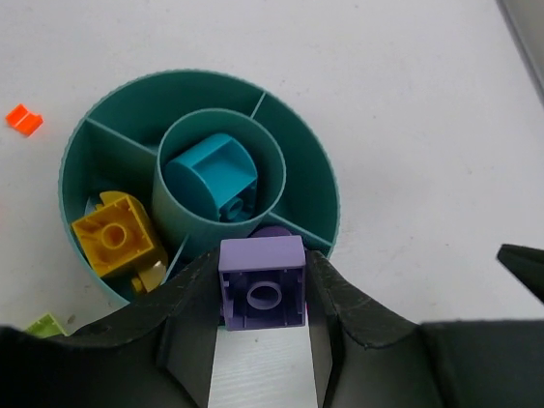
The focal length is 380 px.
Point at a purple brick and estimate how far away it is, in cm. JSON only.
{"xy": [260, 269], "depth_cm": 13.5}
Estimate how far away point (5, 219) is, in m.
0.247
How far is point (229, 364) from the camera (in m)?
0.263
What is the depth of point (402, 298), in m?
0.327
